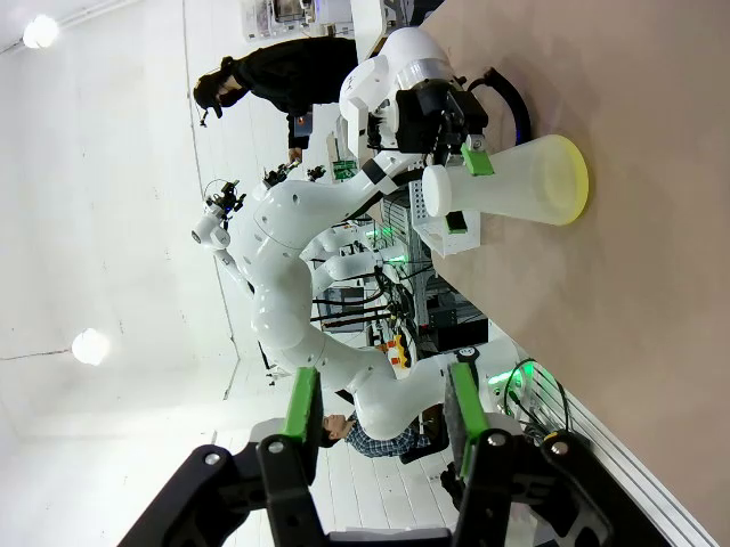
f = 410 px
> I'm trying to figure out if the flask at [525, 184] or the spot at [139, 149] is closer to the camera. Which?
the flask at [525, 184]
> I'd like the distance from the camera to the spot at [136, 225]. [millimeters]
approx. 4211mm
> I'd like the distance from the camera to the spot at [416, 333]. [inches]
approx. 81.9in
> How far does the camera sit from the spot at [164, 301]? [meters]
approx. 4.604m
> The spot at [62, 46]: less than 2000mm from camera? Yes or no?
no
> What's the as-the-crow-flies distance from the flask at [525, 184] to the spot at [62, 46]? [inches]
approx. 206.8in
